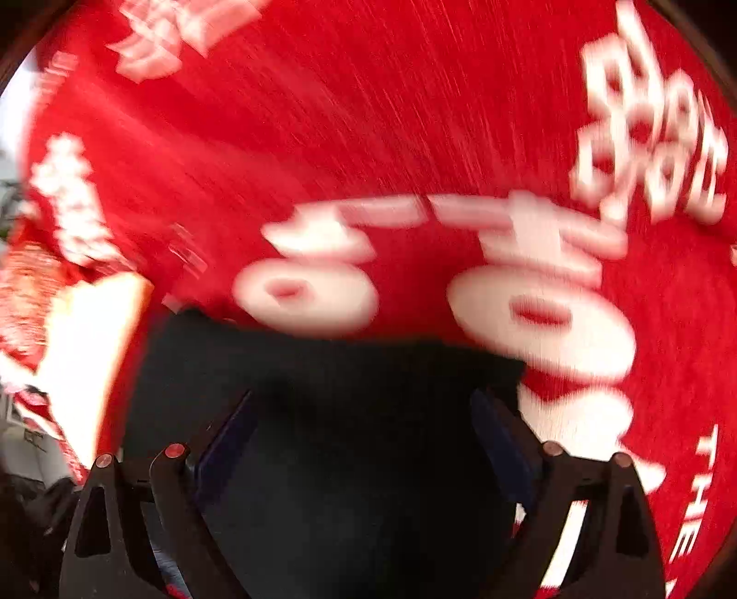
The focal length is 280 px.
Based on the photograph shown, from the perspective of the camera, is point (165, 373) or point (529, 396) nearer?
point (529, 396)

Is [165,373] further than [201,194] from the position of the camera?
No

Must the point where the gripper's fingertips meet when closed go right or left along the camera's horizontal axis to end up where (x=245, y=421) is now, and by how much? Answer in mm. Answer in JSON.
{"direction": "left", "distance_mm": 48}

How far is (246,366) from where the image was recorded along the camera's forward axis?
147 millimetres

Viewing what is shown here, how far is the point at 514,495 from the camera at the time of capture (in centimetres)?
6.4

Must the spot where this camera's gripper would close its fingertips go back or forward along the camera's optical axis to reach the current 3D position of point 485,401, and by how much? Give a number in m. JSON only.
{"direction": "back", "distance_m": 0.033}

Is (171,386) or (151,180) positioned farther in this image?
(151,180)

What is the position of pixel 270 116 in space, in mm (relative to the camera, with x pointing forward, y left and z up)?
(166, 68, 146)

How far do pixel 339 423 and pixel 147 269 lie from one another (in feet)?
1.48

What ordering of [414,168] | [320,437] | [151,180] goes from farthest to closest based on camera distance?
[151,180]
[414,168]
[320,437]

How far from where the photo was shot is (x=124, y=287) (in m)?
0.35

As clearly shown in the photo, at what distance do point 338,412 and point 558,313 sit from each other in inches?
5.84

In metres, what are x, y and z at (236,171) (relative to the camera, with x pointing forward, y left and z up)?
(0.219, 0.115, 0.130)

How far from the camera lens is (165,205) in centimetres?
27.9

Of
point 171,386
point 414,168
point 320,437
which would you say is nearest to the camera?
point 320,437

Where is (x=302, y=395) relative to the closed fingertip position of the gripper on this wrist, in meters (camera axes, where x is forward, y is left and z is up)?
(0.006, 0.031, -0.004)

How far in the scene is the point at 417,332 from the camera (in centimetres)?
17.8

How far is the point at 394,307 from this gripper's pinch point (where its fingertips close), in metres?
0.08

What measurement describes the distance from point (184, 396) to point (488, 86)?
0.27 m

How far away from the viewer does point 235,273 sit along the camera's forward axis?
0.867ft

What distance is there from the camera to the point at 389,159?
0.19 meters

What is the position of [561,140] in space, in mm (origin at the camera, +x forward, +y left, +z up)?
(129, -134, 116)

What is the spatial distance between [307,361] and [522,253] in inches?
6.61

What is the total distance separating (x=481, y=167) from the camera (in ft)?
0.58

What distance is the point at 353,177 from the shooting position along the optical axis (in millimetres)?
211

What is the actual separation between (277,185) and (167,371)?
180mm

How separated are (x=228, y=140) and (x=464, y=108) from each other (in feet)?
0.61
